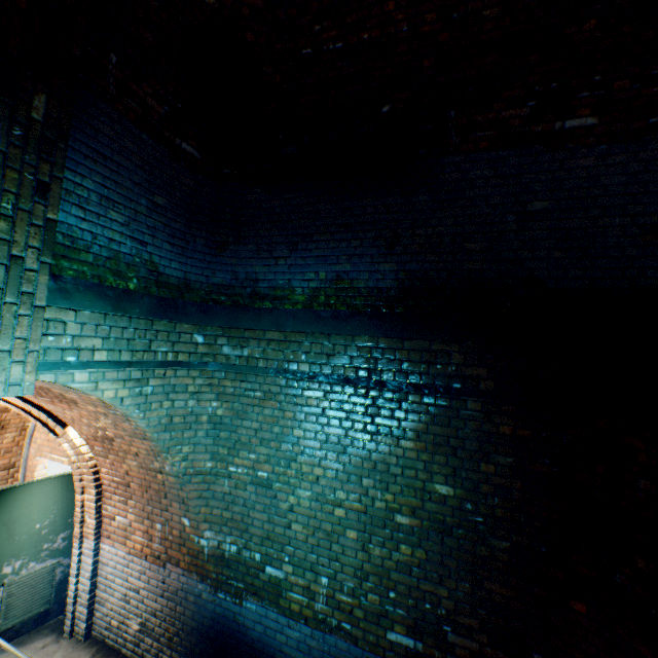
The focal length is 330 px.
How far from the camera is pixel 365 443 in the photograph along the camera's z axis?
3.50m

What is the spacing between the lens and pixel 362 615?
336 centimetres

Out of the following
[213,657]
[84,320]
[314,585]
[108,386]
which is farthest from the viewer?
[213,657]

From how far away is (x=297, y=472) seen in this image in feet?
12.3

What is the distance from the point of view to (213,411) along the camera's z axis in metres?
4.12

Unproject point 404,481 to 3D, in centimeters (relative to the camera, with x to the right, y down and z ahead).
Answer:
(76, 154, 333)

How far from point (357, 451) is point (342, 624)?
1.77m

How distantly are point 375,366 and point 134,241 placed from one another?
2.84 m

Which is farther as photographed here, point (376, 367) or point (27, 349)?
point (376, 367)

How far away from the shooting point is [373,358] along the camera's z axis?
11.7ft

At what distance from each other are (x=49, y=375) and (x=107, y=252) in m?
1.21

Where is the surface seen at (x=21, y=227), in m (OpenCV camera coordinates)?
(-2.27, -0.75, 2.42)

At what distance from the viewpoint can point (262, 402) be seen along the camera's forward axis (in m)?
3.99

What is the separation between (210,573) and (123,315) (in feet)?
10.7

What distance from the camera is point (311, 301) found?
12.7ft

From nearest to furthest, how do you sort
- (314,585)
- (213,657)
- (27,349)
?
(27,349) < (314,585) < (213,657)

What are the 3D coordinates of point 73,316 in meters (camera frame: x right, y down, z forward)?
(-2.25, -0.11, 2.90)

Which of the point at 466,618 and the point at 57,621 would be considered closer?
the point at 466,618

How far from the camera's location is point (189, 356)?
13.2 ft

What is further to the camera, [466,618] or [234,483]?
[234,483]

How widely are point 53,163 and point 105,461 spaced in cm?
378

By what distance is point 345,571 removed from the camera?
346 cm

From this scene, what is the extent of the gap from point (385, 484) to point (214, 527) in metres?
2.24
